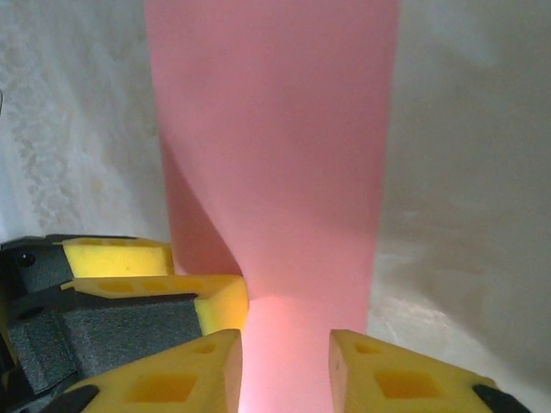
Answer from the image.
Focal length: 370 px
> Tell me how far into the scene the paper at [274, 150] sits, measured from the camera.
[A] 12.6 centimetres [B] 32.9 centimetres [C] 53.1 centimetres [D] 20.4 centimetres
[A] 12.6 centimetres
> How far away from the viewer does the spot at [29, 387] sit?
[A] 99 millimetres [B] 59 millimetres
[A] 99 millimetres
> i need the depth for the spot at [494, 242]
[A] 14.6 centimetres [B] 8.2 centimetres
[B] 8.2 centimetres
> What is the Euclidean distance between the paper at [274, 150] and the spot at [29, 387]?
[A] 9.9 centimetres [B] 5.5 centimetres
[A] 9.9 centimetres
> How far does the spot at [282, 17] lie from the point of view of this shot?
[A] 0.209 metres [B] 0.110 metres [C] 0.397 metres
[B] 0.110 metres
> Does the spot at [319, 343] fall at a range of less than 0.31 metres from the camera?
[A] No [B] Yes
[B] Yes
